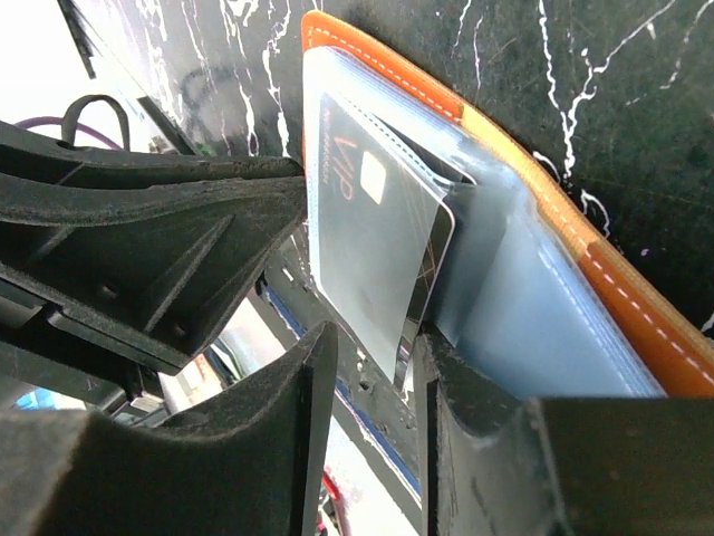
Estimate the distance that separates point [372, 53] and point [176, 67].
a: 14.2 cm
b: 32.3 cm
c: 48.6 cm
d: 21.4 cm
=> d
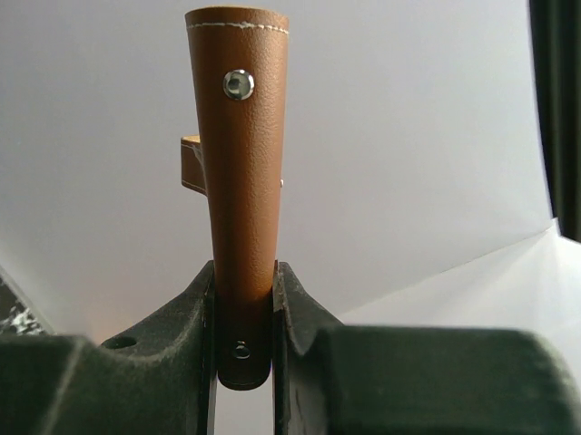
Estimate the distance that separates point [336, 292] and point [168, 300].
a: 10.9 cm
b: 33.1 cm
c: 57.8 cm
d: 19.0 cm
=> b
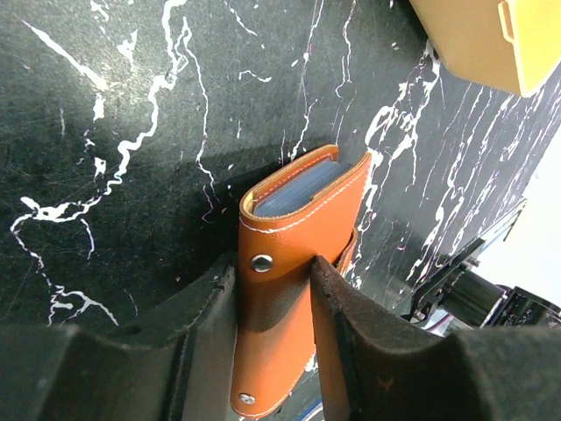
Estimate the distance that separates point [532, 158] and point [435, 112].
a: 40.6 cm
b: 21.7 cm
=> a
